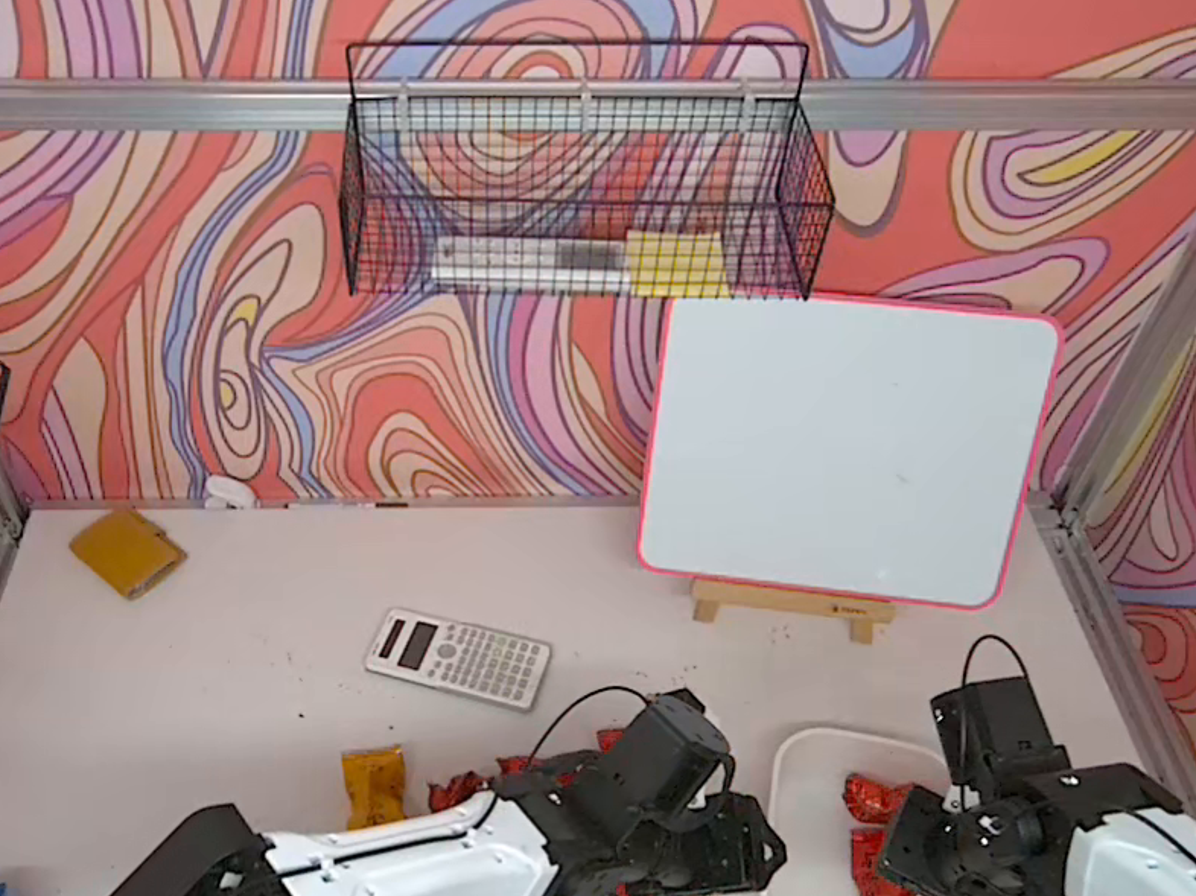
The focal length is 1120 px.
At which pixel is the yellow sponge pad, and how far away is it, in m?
(124, 545), 1.181 m
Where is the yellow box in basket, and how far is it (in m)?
(664, 263), 0.836 m
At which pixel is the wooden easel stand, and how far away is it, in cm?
(862, 613), 106.6 cm
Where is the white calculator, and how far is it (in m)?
(490, 664), 1.073 m
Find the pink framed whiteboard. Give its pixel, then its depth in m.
(816, 443), 1.032 m
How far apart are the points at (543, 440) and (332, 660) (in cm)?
34.0
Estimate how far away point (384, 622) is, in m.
1.111
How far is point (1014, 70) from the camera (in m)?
0.922
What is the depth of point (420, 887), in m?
0.553
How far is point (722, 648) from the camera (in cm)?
110.6
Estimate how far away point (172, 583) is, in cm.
116.0
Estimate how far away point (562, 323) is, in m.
1.103
